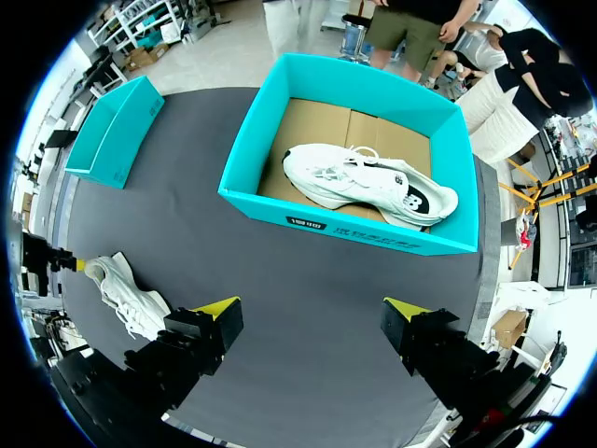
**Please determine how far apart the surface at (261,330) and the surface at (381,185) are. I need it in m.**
0.320m.

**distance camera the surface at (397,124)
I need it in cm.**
38.6cm.

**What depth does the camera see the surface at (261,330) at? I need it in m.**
0.320m.

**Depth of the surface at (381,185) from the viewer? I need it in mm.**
261mm.

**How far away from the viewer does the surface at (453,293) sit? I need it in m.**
0.348m.

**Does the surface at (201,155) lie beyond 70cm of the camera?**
No.

